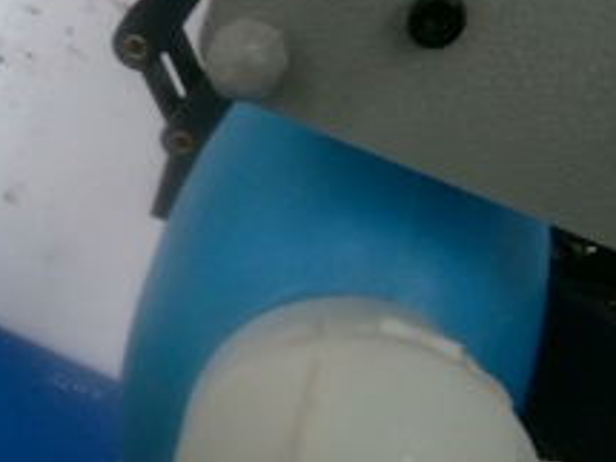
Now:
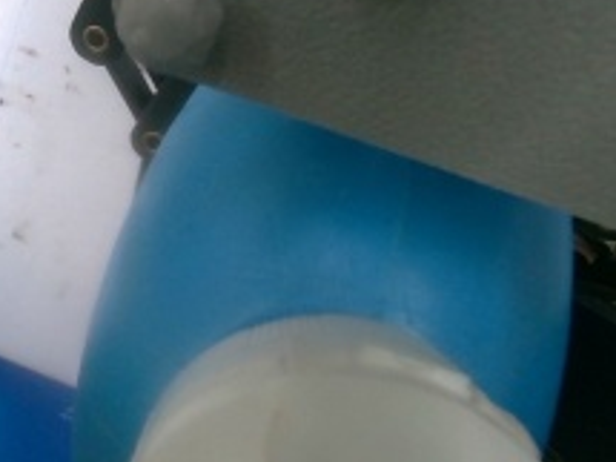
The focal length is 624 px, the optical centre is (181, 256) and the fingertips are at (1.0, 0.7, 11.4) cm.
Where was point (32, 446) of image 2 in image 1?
[21, 408]
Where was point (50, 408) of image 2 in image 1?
[36, 373]
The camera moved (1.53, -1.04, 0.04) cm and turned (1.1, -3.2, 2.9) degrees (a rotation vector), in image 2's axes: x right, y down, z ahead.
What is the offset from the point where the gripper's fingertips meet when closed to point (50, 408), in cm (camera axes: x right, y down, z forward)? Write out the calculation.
In image 1: (36, 373)
Lens distortion: small
Without the rotation = (36, 373) rotated by (-1.1, 3.2, -2.9) degrees = (78, 390)
Disparity in x = 78 − 50 = 28 px
Pixels from centre = 78 − 181 = -103 px
Depth = (focal length × move right − pixels from centre × move ahead) / disparity = (624 × 1.53 − (-103) × 0.04) / 28 = (954.72 − (-4.12)) / 28 = 958.84 / 28 = 34.2 cm
Right of the camera = (x − centre x) × depth / focal length = (50 − 181) × 34.2 / 624 = -7.2 cm
Down from the camera = (y − centre y) × depth / focal length = (408 − 256) × 34.2 / 624 = 8.3 cm
From the fingertips = (right, down, depth) − fingertips = (-7.2, 8.3, 34.2) − (1.0, 0.7, 11.4) = (-8.2, 7.6, 22.8) cm
Between the fingers? no
